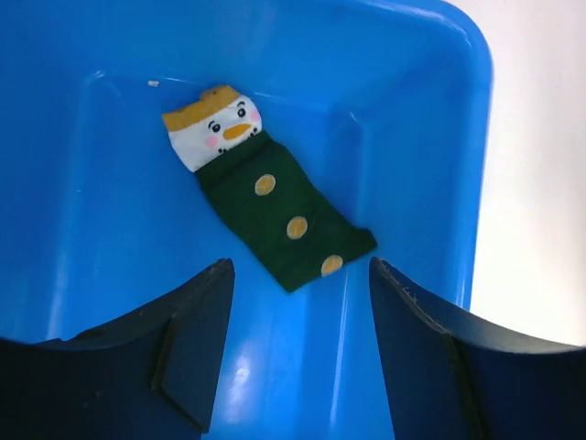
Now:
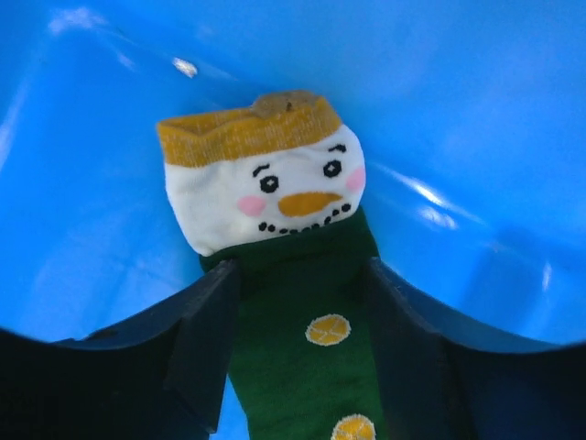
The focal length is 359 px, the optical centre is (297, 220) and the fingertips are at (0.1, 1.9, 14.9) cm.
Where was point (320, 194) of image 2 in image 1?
[240, 126]
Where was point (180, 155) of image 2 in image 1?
[174, 126]
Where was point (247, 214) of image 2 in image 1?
[211, 146]
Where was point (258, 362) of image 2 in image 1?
[239, 212]
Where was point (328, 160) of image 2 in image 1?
[238, 109]
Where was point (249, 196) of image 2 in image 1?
[209, 137]
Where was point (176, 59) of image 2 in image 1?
[149, 81]
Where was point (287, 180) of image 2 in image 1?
[223, 123]
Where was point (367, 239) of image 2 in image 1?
[270, 141]
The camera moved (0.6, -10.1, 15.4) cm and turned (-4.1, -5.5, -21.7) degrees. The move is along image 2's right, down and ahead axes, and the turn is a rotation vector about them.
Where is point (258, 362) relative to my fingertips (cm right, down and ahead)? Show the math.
Match in image 1: (239, 212)
Lens distortion: small
Without the rotation = (239, 212) rotated by (4.1, 5.5, 21.7) degrees = (285, 173)
Shift in y = 173 - 362 = -189 px
Pixels from centre = 173 - 220 = -47 px
Depth = (focal length * move down - pixels from centre * move ahead) / shift = (359 * (-10.1) - (-47) * 15.4) / (-189) = (-3625.9 - (-723.8)) / (-189) = -2902.1 / (-189) = 15.4 cm
Right of the camera = (x - centre x) * depth / focal length = (258 - 297) * 15.4 / 359 = -1.7 cm
Down from the camera = (y - centre y) * depth / focal length = (362 - 220) * 15.4 / 359 = 6.1 cm
From the fingertips = (right, down, depth) - fingertips = (-1.7, 6.1, 15.4) - (0.1, 1.9, 14.9) = (-1.8, 4.2, 0.5) cm
Is that point where the fingertips would close? no
